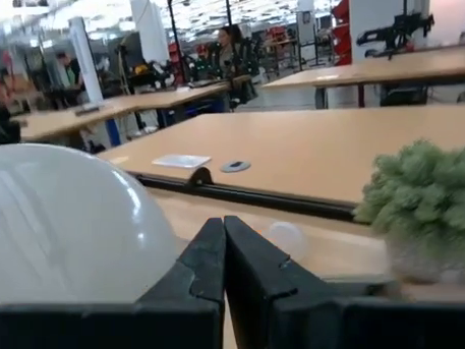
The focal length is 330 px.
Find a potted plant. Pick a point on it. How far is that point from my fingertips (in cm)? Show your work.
Where the fingertips would meet: at (227, 232), depth ≈ 10.9 cm
Potted plant: at (442, 204), depth ≈ 30.3 cm
Ahead = object depth - fingertip depth = 30.3 - 10.9 = 19.4 cm
Right of the fingertips ≈ 21.6 cm
Down from the fingertips ≈ 0.7 cm
Straight-line distance = √(ahead² + right² + down²) = √(19.4² + 21.6² + 0.7²) = 29.0 cm
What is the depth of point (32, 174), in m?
0.103
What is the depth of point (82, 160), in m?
0.114
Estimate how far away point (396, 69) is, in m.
2.022
